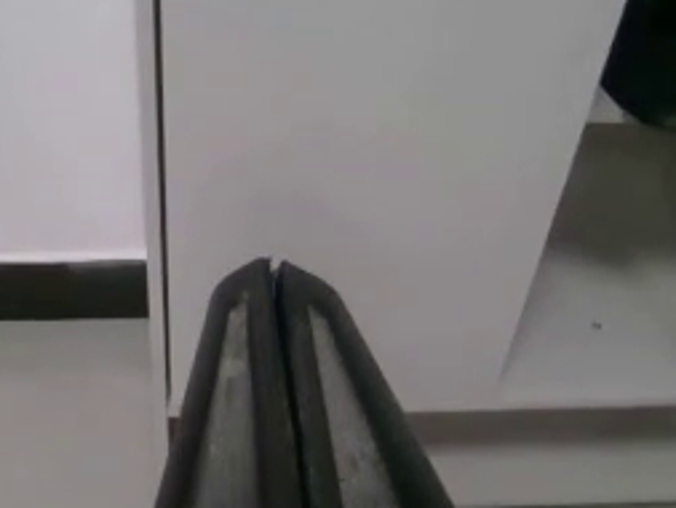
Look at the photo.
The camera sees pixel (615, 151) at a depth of 95 centimeters.
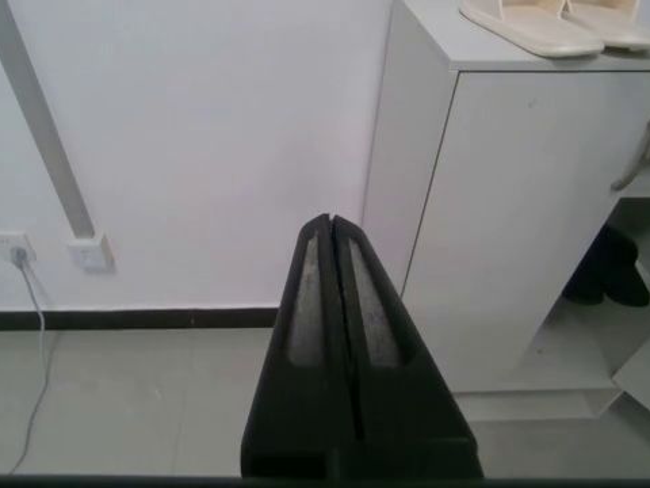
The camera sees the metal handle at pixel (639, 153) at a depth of 56 centimeters.
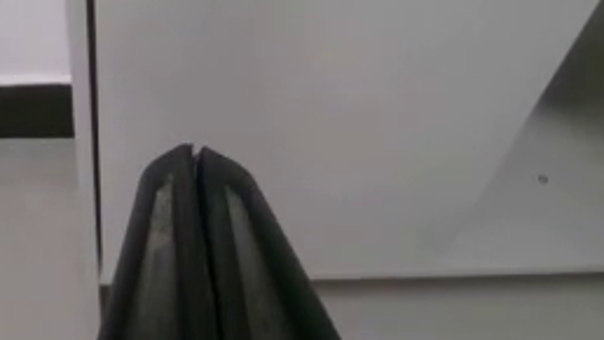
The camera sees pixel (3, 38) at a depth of 68 centimeters.
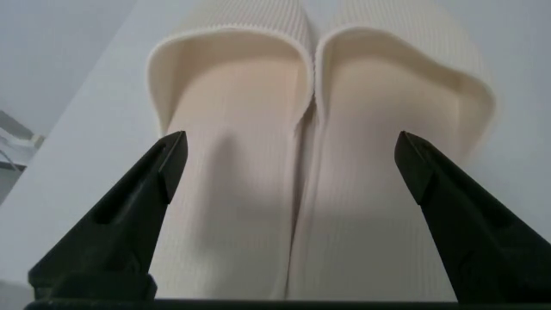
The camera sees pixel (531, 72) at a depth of 21 centimeters.
